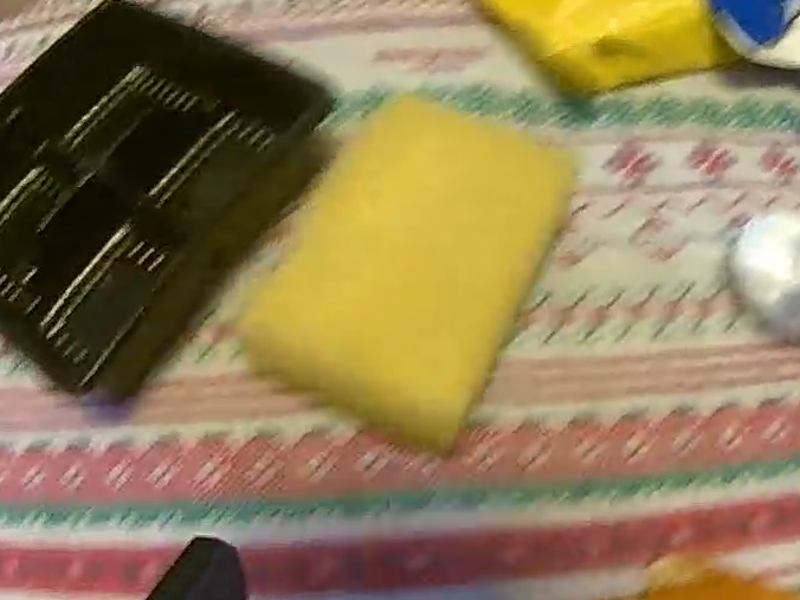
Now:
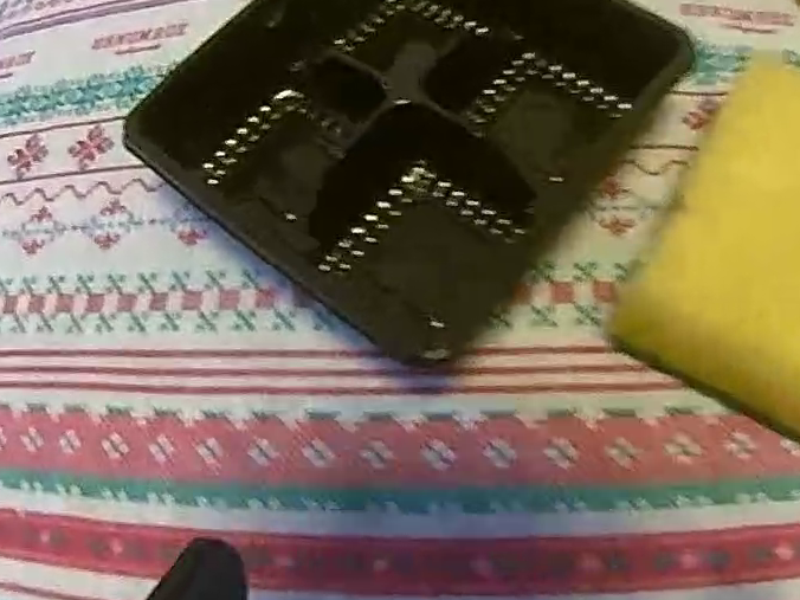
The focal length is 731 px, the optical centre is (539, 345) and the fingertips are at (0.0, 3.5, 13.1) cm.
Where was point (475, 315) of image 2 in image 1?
[150, 353]
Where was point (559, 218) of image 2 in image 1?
[225, 262]
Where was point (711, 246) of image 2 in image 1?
[320, 278]
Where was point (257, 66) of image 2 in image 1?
[6, 154]
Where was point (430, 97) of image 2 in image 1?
[112, 171]
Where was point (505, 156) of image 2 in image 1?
[181, 213]
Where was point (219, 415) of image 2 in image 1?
out of view
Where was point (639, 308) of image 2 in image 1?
[257, 338]
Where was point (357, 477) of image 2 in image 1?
[56, 498]
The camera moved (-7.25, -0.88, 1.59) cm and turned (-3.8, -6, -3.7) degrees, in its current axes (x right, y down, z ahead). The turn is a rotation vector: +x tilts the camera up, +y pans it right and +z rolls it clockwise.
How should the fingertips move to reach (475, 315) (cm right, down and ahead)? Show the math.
Match in image 1: (150, 353)
Lens distortion: too large to triangulate
Depth by eye ≈ 15.6 cm
Right of the camera = (x - centre x) · depth / focal length = (475 - 539) · 15.6 / 731 = -1.4 cm
Down from the camera = (y - centre y) · depth / focal length = (315 - 345) · 15.6 / 731 = -0.6 cm
Offset = (right, down, depth) - fingertips = (-1.4, -0.6, 15.6) - (0.0, 3.5, 13.1) = (-1.4, -4.1, 2.5) cm
Would closing now pinch that exact spot? no
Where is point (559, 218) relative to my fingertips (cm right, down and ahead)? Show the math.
Match in image 1: (225, 262)
Lens distortion: too large to triangulate
Depth by eye ≈ 16.1 cm
Right of the camera = (x - centre x) · depth / focal length = (559 - 539) · 16.1 / 731 = 0.4 cm
Down from the camera = (y - centre y) · depth / focal length = (218 - 345) · 16.1 / 731 = -2.8 cm
Offset = (right, down, depth) - fingertips = (0.4, -2.8, 16.1) - (0.0, 3.5, 13.1) = (0.4, -6.3, 3.0) cm
Would closing now pinch that exact spot? no
